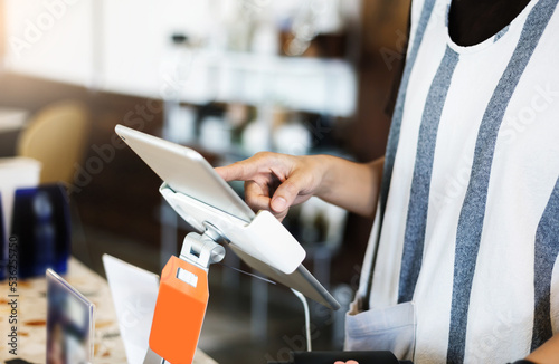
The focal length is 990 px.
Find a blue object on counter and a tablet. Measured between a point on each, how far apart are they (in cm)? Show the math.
Blue object on counter: pixel (41, 229), depth ≈ 133.0 cm
Tablet: pixel (225, 212), depth ≈ 82.6 cm
Offset in the image plane ≈ 27.6 cm
Depth offset = 133.0 − 82.6 = 50.4 cm
Distance = √(offset in the image plane² + depth offset²) = √(27.6² + 50.4²) = 57.5 cm
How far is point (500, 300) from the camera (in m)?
0.98
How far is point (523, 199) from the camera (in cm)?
96.5
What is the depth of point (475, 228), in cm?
100.9
